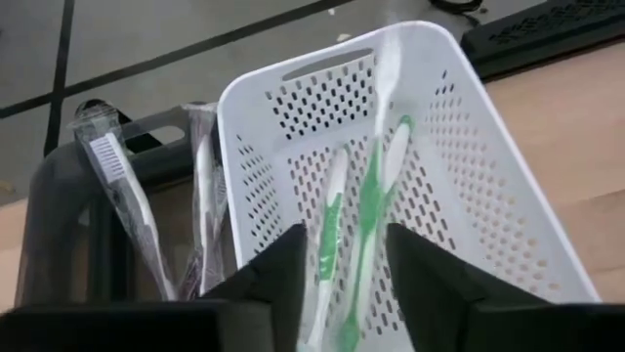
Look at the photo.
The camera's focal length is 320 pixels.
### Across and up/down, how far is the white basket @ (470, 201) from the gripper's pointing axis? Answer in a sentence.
Go 91 millimetres right and 29 millimetres down.

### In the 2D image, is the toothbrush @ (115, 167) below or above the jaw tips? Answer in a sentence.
The toothbrush @ (115, 167) appears above the jaw tips in the 2D image.

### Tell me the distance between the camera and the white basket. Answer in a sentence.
It's roughly 207 millimetres from the lens.

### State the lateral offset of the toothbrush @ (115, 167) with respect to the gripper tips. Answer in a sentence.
That's 136 millimetres left.

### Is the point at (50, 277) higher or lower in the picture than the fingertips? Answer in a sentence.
The point at (50, 277) is lower in the picture.

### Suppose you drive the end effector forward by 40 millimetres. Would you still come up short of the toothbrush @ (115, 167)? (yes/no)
yes

